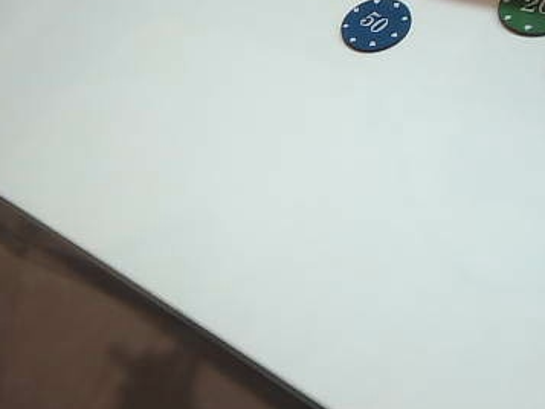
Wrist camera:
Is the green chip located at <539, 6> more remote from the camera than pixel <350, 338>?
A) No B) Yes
B) Yes

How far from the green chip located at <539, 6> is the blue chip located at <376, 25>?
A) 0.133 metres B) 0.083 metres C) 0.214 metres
B) 0.083 metres

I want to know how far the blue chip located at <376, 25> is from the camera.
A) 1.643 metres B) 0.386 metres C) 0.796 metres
B) 0.386 metres

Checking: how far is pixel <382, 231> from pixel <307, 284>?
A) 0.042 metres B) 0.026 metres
A) 0.042 metres

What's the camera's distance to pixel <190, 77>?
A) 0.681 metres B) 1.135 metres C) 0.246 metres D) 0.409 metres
D) 0.409 metres

